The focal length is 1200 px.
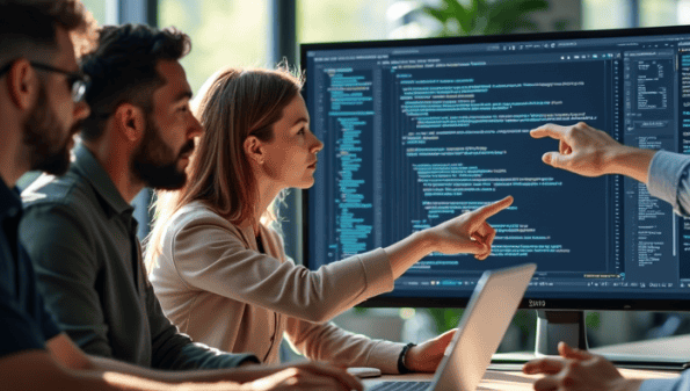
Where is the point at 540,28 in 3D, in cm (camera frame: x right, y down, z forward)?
(101, -86, 612)

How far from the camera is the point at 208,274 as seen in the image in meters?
2.24

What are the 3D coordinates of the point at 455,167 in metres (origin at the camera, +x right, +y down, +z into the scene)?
(0.21, -0.05, 2.31)

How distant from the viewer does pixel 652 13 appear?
9049mm

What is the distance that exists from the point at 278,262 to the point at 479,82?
52 cm

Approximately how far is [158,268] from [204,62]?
311 cm

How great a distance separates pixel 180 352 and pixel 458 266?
56cm

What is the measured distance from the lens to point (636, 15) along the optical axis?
28.7 feet

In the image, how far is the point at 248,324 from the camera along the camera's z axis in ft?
7.88

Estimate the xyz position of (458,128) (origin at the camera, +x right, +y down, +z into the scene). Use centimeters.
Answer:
(22, -13, 231)

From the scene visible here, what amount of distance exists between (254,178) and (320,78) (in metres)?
0.24

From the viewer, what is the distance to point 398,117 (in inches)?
92.9

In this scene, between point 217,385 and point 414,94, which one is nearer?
point 217,385

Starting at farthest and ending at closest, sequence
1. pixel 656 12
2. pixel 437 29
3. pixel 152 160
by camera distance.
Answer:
pixel 656 12, pixel 437 29, pixel 152 160

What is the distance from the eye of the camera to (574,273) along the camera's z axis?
7.33ft

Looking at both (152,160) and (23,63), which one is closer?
(23,63)

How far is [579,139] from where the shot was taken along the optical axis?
2.17 metres

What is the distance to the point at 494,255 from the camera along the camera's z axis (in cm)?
228

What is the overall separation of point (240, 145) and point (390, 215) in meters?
0.34

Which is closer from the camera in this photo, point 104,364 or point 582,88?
point 104,364

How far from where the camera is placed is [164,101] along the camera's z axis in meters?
2.08

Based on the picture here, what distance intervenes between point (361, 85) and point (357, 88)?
0.01 m

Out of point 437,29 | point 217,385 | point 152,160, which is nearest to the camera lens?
point 217,385
